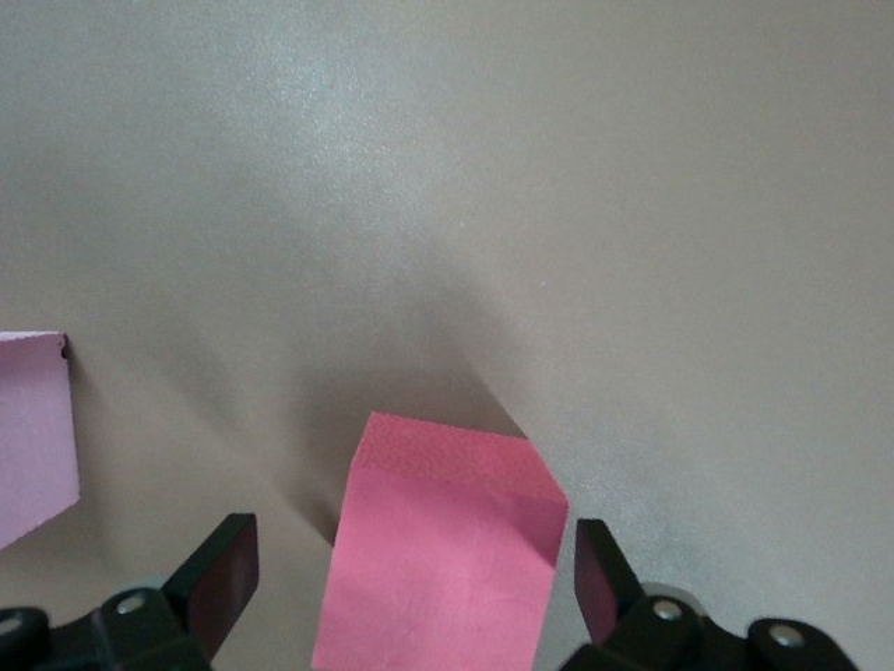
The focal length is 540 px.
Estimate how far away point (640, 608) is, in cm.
10.6
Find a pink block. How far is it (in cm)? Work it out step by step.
Position in the image: (454, 513)
Endpoints: (337, 539), (552, 578)
Apparent span = √((552 - 337)² + (578 - 539)²) = 219 px
Real span ≈ 5.9 cm
Distance from the camera = focal length × real span / apparent span = 540 × 5.9 / 219 = 14.5 cm
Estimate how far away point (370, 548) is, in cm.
14.4
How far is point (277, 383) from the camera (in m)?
0.199
